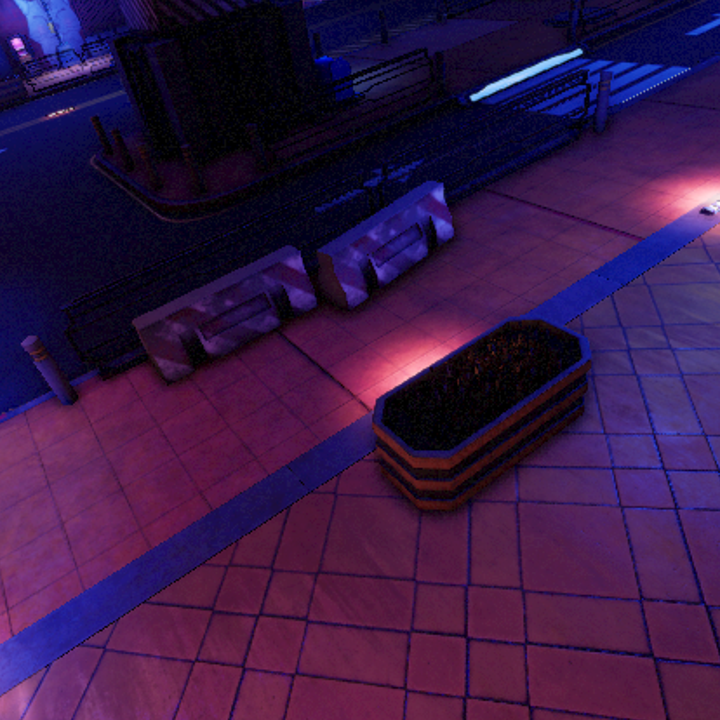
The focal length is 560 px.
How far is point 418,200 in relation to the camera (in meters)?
8.62

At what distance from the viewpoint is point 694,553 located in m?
4.64

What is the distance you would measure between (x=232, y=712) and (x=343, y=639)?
101 cm

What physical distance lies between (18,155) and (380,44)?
1362 cm

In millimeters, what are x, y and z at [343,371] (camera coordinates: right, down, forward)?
(-232, 169, 7128)

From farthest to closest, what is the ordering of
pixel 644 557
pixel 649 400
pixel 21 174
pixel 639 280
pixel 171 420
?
pixel 21 174 > pixel 639 280 > pixel 171 420 > pixel 649 400 > pixel 644 557

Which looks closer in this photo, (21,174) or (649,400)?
(649,400)

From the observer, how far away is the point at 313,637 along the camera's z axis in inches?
177

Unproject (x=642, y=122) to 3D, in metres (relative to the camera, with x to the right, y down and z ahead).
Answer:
(5.61, -4.70, 11.73)

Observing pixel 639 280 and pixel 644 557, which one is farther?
pixel 639 280

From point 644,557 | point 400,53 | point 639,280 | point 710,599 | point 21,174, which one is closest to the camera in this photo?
point 710,599

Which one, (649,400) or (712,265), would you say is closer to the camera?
(649,400)

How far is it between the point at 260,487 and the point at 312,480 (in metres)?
0.57

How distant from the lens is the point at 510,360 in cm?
556

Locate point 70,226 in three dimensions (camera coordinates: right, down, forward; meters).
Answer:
(-6.93, -3.13, 13.10)

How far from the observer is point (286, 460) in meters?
6.09

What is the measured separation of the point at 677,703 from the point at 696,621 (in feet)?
2.16

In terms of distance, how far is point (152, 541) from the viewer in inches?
216

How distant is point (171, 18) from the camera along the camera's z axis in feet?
43.3

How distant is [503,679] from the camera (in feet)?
13.4

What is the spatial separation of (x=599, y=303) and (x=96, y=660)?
6903 mm

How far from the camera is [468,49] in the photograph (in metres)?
18.6

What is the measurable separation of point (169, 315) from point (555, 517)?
5.15 m
